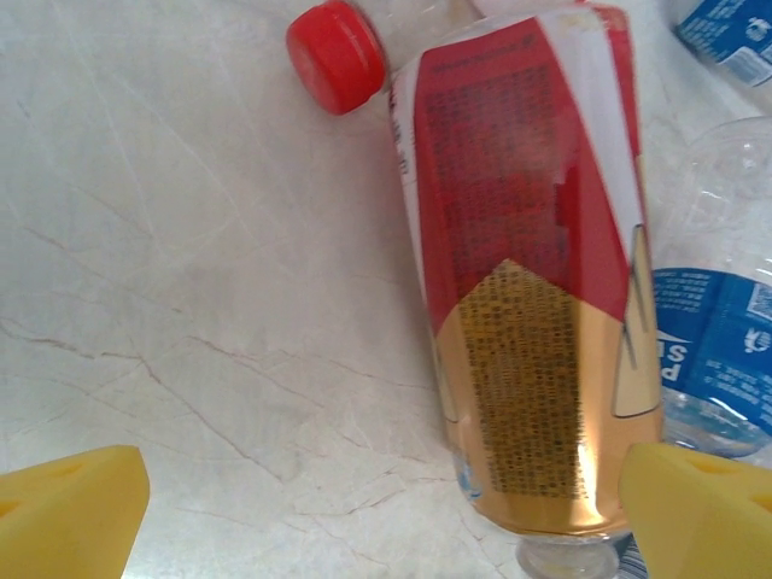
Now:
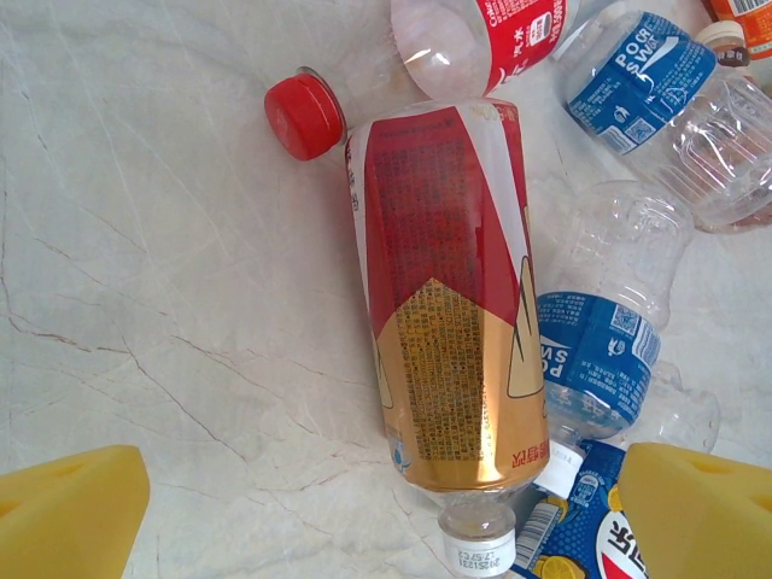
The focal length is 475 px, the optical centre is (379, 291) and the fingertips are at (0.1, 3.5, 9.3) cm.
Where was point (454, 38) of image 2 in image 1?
out of view
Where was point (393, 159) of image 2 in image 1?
[451, 101]
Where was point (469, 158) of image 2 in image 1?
[557, 90]
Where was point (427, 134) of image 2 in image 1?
[497, 61]
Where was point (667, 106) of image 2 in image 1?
out of view
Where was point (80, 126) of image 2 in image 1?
[67, 87]
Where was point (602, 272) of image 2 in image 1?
[732, 240]
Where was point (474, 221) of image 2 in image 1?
[564, 178]
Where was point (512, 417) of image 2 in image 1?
[618, 444]
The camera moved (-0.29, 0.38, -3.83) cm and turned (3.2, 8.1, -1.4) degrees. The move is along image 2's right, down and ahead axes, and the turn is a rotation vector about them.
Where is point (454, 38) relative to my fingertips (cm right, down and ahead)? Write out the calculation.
Match in image 1: out of view, so can't triangulate
Depth by eye ≈ 18.3 cm
Right of the camera = (x - centre x) * depth / focal length = (454 - 379) * 18.3 / 475 = 2.9 cm
Down from the camera = (y - centre y) * depth / focal length = (38 - 291) * 18.3 / 475 = -9.7 cm
Offset = (right, down, depth) - fingertips = (2.9, -9.7, 18.3) - (0.1, 3.5, 9.3) = (2.8, -13.2, 9.0) cm
Would closing now pinch that exact spot? no
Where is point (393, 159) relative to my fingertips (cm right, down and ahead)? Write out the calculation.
Match in image 1: (451, 101)
Lens distortion: small
With the camera's turn undone = (451, 101) rotated by (-3.2, -8.1, 1.4) degrees = (387, 134)
Parallax in y = 134 - 159 = -25 px
Pixels from centre = 134 - 291 = -157 px
Depth = (focal length * move down - pixels from centre * move ahead) / parallax = (475 * 0.38 - (-157) * (-3.83)) / (-25) = (180.5 - 601.31) / (-25) = -420.81 / (-25) = 16.8 cm
Right of the camera = (x - centre x) * depth / focal length = (393 - 379) * 16.8 / 475 = 0.5 cm
Down from the camera = (y - centre y) * depth / focal length = (159 - 291) * 16.8 / 475 = -4.7 cm
Offset = (right, down, depth) - fingertips = (0.5, -4.7, 16.8) - (0.1, 3.5, 9.3) = (0.4, -8.2, 7.5) cm
Would closing now pinch that exact spot? no
